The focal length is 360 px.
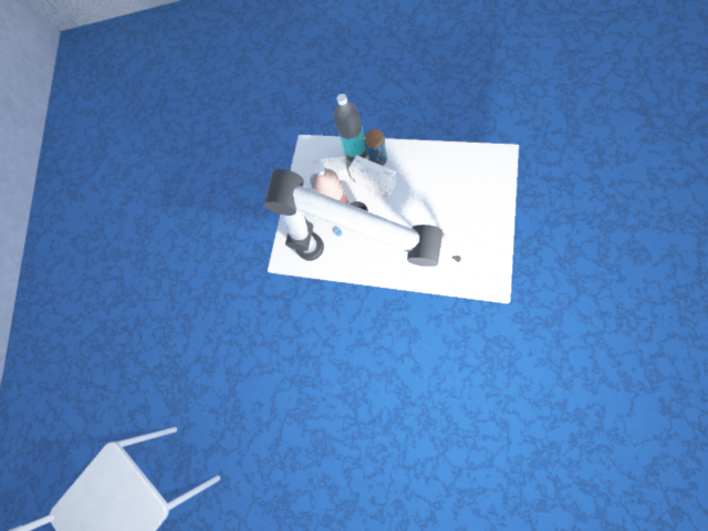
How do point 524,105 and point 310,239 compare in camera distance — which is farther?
point 524,105

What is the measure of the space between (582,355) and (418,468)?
1021 millimetres

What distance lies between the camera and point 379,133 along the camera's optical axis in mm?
1267

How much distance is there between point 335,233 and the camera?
1338 mm

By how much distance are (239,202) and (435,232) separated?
1.849 metres

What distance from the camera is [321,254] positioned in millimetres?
1334

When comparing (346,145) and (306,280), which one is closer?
(346,145)

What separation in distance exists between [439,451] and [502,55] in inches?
97.88

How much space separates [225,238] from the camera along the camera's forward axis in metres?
2.359

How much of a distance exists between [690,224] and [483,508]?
1844 millimetres

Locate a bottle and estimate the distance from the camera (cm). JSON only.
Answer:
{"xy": [350, 128], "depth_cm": 122.1}

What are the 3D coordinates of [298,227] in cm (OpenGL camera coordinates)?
(-16.6, 11.4, -106.3)

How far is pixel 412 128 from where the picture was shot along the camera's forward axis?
2.353 meters

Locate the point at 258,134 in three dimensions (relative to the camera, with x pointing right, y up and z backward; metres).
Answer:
(-0.681, 0.933, -2.541)

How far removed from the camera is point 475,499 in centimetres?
174.7

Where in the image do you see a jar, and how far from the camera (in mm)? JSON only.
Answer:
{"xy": [376, 146], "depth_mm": 1267}

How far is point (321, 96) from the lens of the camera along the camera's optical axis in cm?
254.0

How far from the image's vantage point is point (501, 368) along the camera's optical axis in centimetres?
188.3

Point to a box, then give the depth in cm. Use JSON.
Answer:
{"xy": [373, 176], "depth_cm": 128.2}

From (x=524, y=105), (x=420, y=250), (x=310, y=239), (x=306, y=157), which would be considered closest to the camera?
(x=420, y=250)
